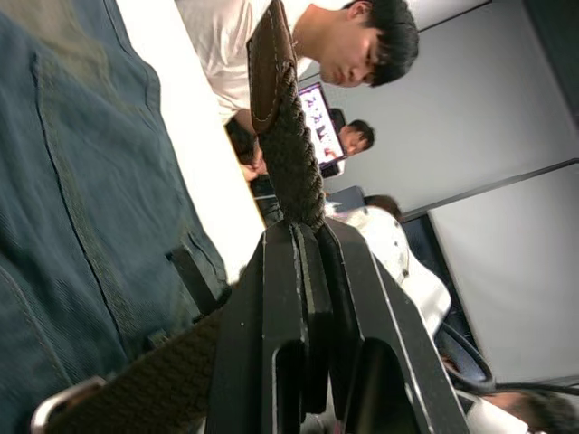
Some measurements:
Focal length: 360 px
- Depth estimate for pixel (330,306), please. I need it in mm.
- ~64 mm
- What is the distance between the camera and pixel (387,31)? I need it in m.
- ~0.804 m
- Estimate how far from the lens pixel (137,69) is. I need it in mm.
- ~338 mm
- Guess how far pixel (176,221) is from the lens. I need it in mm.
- ~301 mm
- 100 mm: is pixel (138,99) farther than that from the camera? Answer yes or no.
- yes
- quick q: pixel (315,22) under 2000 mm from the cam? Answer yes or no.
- yes
